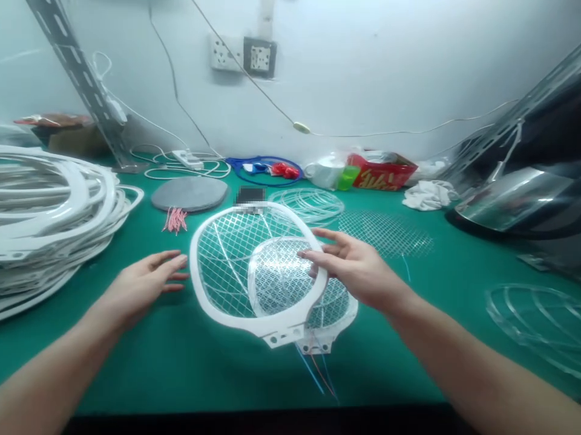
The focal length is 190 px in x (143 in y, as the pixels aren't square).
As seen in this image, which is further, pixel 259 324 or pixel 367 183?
pixel 367 183

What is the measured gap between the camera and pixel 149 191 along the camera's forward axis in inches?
18.30

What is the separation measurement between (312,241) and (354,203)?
38.1cm

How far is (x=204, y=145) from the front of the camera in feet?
2.25

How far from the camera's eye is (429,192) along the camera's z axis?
68.1 cm

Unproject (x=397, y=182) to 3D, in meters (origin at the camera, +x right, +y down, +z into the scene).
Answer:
(0.387, -0.169, 0.729)

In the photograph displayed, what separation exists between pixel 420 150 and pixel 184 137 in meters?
0.84

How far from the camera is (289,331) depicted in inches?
7.66

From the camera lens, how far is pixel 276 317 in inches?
8.04

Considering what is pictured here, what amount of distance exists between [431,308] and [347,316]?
0.15m

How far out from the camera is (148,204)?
1.390 feet

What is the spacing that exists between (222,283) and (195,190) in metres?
0.37

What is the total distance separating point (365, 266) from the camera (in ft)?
0.64

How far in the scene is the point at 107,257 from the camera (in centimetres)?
29.9

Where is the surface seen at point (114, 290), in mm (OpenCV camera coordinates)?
(-174, 96, 174)

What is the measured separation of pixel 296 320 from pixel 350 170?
1.934 ft

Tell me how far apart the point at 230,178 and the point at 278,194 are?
0.20 m

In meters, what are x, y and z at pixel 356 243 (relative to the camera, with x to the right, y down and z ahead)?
(0.074, 0.040, 0.222)

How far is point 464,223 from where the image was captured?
23.66 inches
